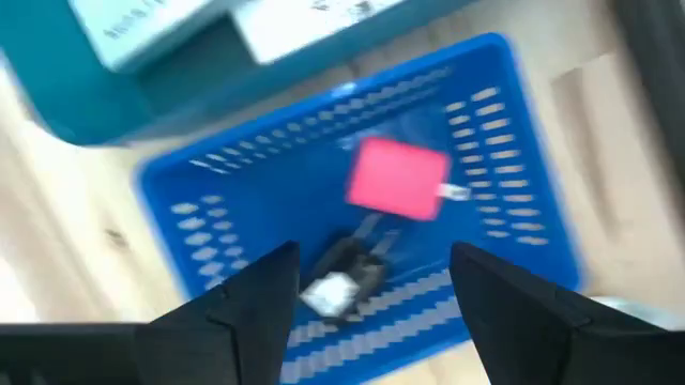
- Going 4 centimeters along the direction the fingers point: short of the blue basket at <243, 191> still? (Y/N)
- Y
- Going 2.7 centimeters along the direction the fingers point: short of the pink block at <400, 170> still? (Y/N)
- Y
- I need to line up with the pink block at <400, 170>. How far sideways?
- My estimate is 1.5 centimeters to the right.
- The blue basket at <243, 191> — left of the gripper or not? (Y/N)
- Y
